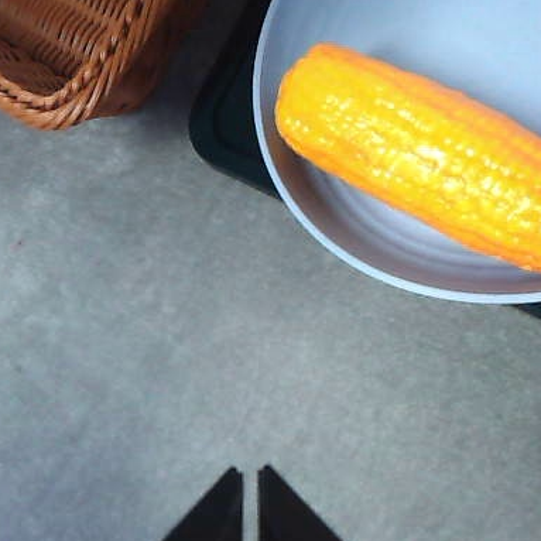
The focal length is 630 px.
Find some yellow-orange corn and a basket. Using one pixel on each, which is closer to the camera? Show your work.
Yellow-orange corn: at (451, 161), depth ≈ 21.7 cm
Basket: at (58, 62), depth ≈ 34.8 cm
Comparison: 21.7 < 34.8
Closer to the camera: yellow-orange corn
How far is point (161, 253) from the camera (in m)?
0.311
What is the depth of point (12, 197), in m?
0.357
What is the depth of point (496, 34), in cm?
26.2
